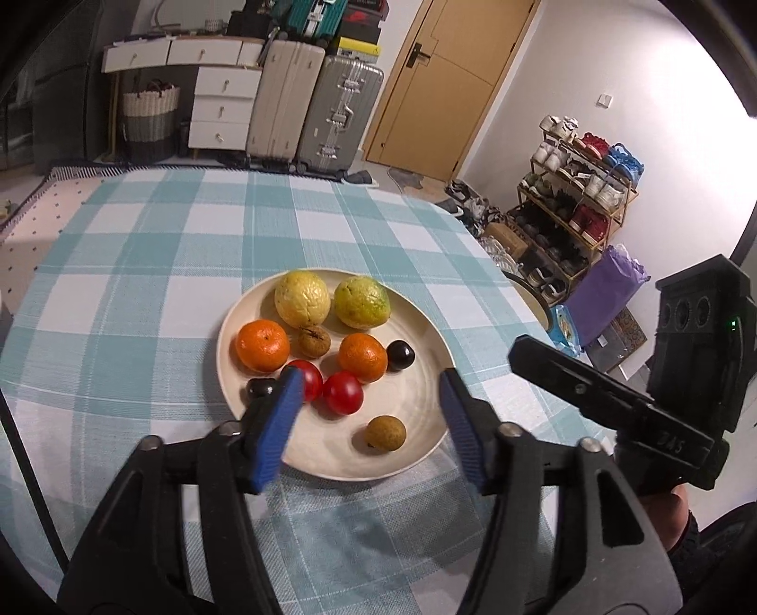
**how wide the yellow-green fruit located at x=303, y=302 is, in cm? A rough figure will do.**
Roughly 5 centimeters

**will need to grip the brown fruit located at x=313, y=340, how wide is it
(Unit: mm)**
Roughly 29 millimeters

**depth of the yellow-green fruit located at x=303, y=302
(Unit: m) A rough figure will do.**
Roughly 0.26 meters

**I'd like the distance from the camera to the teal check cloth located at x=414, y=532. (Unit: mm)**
Roughly 177 millimeters

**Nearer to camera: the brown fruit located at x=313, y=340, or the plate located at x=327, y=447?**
The plate

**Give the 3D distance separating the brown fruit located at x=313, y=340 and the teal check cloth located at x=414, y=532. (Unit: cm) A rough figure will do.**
Roughly 19 centimeters

